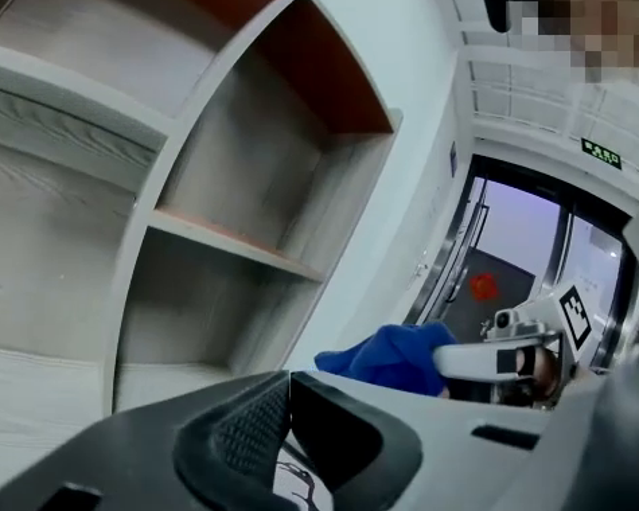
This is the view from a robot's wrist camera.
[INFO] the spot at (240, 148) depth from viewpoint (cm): 27.4
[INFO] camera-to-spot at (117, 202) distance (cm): 17.4
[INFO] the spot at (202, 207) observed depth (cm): 26.0
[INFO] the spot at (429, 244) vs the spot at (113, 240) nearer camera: spot at (113, 240)
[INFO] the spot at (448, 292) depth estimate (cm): 225.1
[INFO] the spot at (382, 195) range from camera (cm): 64.4
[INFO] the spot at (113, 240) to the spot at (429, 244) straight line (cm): 175.5
